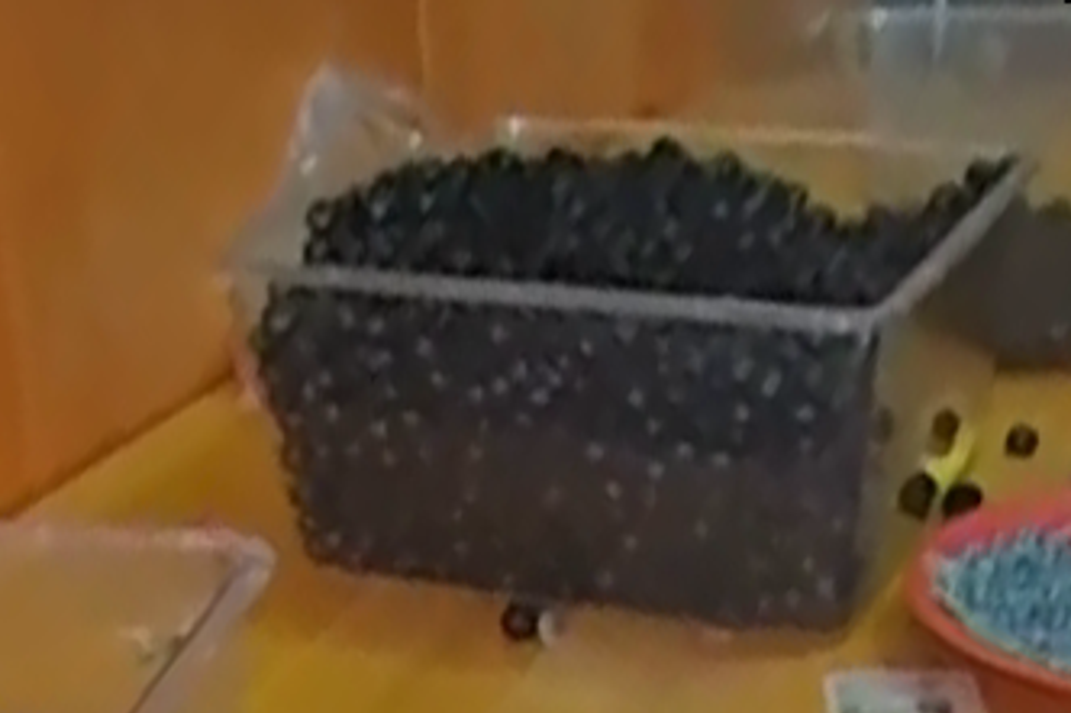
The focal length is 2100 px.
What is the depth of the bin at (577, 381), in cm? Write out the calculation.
Opposite edges: (231, 271), (983, 371)
Actual size ~ 34.3 cm
Size in the image = sqrt((983 - 231)**2 + (371 - 271)**2) = 759 px
Depth = focal length * actual size / size in the image = 2100 * 34.3 / 759 = 94.9 cm
